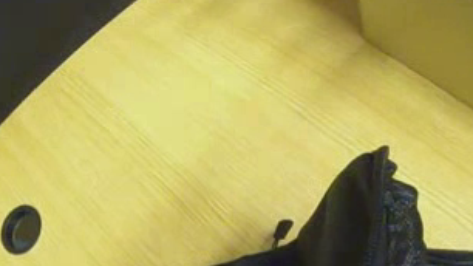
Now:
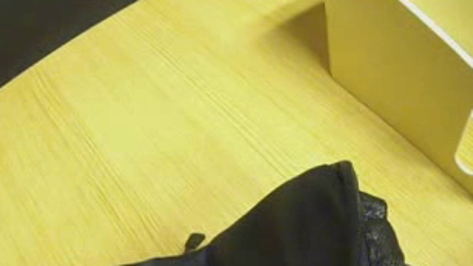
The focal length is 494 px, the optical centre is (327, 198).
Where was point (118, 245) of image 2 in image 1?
[194, 236]
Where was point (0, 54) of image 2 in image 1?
[26, 61]
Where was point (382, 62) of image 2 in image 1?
[422, 26]
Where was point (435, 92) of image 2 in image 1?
out of view
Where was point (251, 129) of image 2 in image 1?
[300, 102]
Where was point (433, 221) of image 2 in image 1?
out of view
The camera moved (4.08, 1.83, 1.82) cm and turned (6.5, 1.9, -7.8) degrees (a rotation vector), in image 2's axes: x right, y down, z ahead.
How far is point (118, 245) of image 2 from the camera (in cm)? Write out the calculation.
Match in image 1: (194, 236)
Lens distortion: too large to triangulate
Depth ~ 39.7 cm
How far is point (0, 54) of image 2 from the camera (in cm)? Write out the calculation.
Match in image 1: (26, 61)
Lens distortion: too large to triangulate
Depth ~ 44.5 cm
